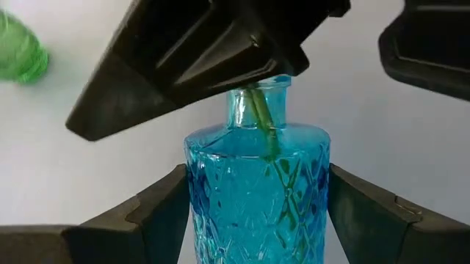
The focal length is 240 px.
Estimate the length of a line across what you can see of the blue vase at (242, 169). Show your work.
True span ≈ 5.5 cm
Opposite edges: (188, 169), (327, 169)
Apparent span = 327 − 188 = 139 px
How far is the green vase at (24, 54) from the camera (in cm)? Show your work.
True span ≈ 6.4 cm
Opposite edges: (24, 25), (24, 83)
Apparent span = 83 − 25 = 58 px
Depth = focal length × true span ÷ apparent span = 240 × 6.4 ÷ 58 = 26.5 cm
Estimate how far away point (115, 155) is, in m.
0.234
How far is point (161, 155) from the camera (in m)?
0.225
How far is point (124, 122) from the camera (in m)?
0.083
